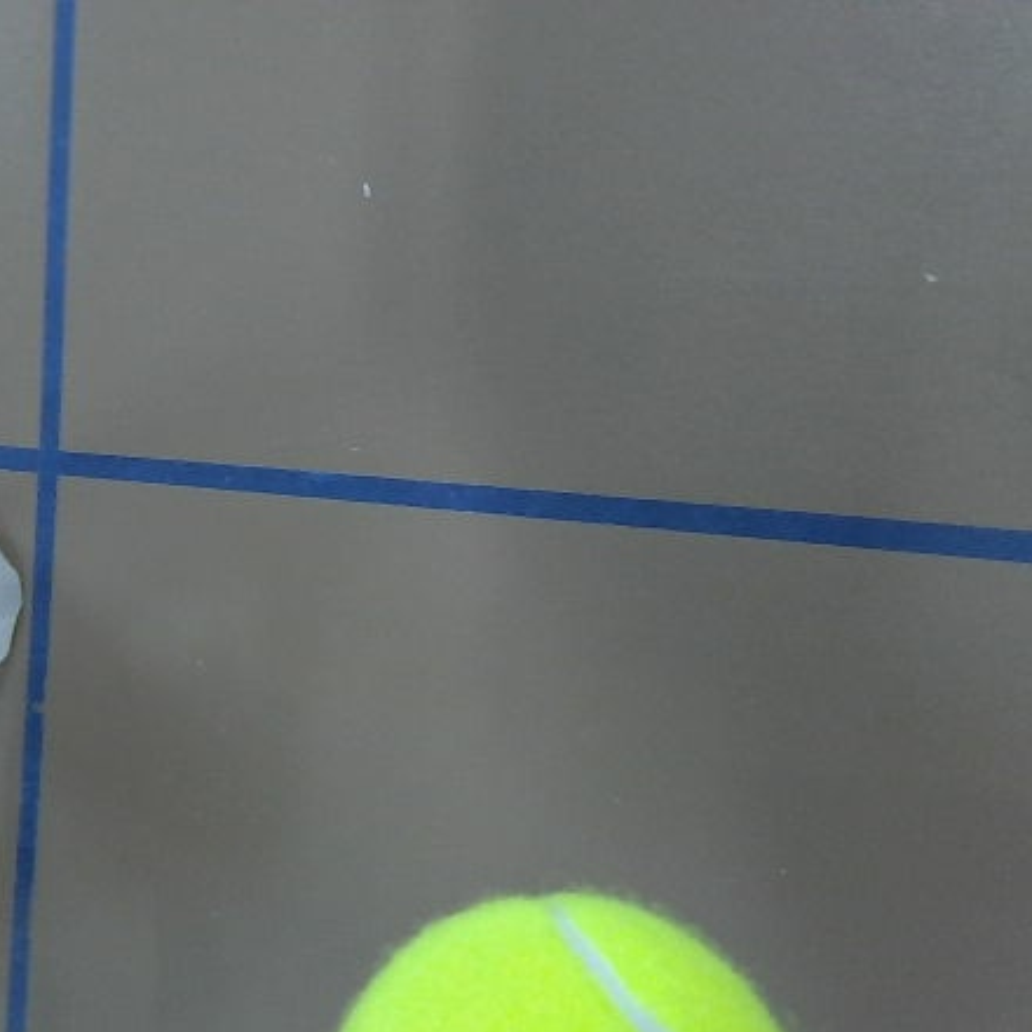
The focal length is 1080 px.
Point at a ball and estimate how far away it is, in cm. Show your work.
Pixel: (550, 1009)
Opposite edges: (350, 1009), (765, 1009)
Span in the image = 765 - 350 = 415 px
Actual span ≈ 5.3 cm
Depth = focal length × actual span / span in the image = 1080 × 5.3 / 415 = 13.8 cm
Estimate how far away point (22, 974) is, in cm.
46.6
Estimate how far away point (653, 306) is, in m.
0.37
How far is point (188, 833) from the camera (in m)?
0.44
